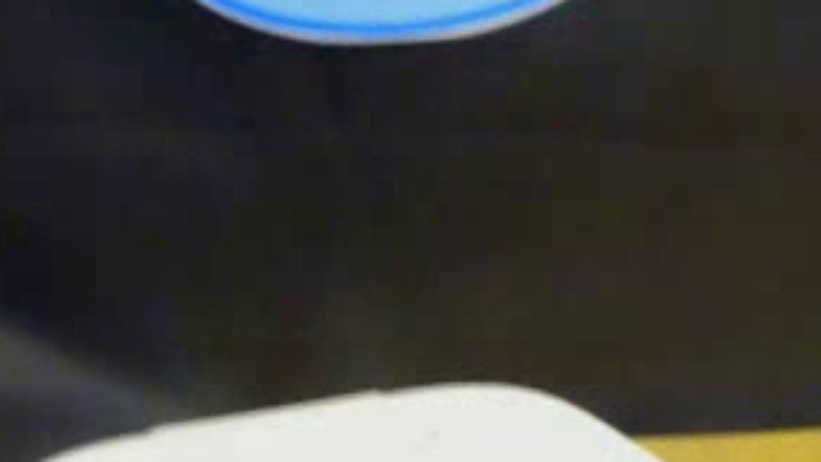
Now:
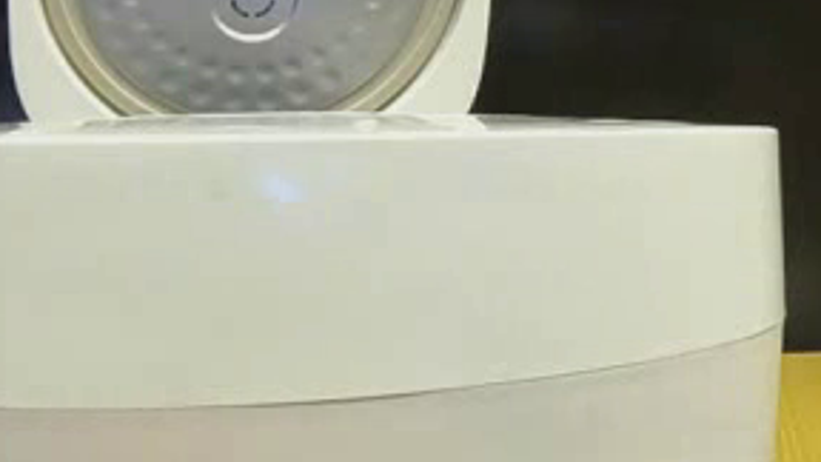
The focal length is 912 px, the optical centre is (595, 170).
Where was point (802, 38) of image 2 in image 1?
out of view
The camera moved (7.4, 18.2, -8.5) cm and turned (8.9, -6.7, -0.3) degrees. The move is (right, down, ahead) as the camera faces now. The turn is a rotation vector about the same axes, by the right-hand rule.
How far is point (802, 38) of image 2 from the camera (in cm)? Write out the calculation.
Same point in image 1: out of view, so can't triangulate
Depth ≈ 60.0 cm
